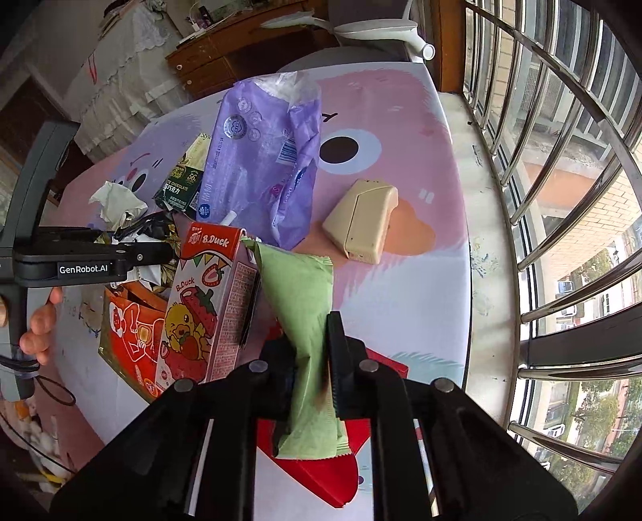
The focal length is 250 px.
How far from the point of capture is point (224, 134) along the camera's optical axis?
177mm

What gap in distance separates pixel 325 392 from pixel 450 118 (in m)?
0.981

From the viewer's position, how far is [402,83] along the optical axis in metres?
0.279

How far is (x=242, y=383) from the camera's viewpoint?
65 millimetres

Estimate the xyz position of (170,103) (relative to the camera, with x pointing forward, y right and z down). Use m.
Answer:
(1.252, -0.973, -1.011)

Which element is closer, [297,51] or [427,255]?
[427,255]

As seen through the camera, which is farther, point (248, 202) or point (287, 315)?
point (248, 202)

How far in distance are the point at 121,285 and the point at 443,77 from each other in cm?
115.9

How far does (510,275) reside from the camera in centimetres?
46.0

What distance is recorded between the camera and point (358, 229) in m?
0.176

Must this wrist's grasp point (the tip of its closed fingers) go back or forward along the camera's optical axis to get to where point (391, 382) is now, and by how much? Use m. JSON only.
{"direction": "back", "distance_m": 0.065}

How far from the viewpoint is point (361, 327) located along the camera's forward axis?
0.162 meters

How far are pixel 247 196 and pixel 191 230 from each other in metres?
0.060

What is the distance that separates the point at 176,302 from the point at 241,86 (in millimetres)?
170

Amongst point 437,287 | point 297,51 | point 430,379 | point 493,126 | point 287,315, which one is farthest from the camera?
point 297,51

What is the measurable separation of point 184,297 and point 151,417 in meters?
0.114

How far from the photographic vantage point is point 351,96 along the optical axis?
0.287 m

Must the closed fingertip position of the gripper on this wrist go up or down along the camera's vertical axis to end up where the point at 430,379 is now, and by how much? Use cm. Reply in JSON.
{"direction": "down", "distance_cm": 4.7}

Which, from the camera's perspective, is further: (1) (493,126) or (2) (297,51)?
(2) (297,51)

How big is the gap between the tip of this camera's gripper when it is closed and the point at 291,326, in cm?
3.6

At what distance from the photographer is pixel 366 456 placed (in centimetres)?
12.1

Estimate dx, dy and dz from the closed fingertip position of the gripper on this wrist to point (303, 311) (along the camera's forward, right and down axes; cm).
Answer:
(-2.7, -0.5, -1.2)

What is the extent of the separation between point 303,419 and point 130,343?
0.197 meters

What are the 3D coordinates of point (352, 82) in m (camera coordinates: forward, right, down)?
(0.305, 0.059, -0.255)

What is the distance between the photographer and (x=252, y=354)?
172 millimetres

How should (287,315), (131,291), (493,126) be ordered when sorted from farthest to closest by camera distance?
(493,126)
(131,291)
(287,315)

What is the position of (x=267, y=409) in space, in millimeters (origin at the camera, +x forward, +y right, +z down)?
(62, -14, 47)
